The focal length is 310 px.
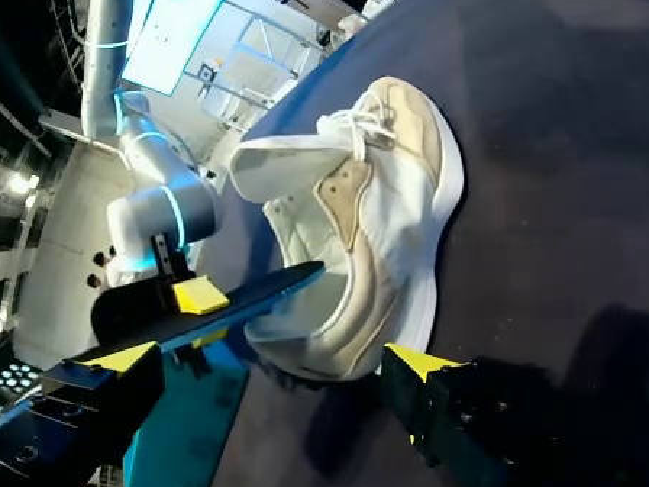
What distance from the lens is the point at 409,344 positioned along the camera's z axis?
0.199 meters

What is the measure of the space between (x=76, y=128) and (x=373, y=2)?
6171 mm

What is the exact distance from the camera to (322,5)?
228.4 centimetres

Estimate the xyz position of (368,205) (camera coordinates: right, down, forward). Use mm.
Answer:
(28, -24, 190)

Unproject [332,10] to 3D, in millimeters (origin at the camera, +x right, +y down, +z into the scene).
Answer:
(179, -2204, 2320)

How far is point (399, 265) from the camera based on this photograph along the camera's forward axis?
194 millimetres

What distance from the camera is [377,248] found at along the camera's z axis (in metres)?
0.185

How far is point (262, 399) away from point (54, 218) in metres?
7.291

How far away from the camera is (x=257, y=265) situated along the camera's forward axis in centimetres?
53.0

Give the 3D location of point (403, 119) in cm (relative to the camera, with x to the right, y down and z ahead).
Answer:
(6.8, -10.0, 23.2)

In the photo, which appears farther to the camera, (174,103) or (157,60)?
(174,103)

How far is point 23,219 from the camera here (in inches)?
168.75

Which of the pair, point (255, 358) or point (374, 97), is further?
point (255, 358)

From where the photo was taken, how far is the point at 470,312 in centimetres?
19.3

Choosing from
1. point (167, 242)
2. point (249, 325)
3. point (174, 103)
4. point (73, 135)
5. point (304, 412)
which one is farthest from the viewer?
point (73, 135)

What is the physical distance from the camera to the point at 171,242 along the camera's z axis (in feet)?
0.831

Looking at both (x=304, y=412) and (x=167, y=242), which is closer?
(x=167, y=242)

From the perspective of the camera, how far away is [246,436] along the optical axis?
355 millimetres

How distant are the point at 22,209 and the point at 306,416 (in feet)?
25.294

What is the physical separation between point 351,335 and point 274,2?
3.844 metres

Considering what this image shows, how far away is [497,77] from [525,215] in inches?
5.36

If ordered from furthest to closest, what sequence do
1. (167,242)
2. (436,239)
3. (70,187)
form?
(70,187) > (167,242) > (436,239)

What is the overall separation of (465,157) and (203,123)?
15.868 ft
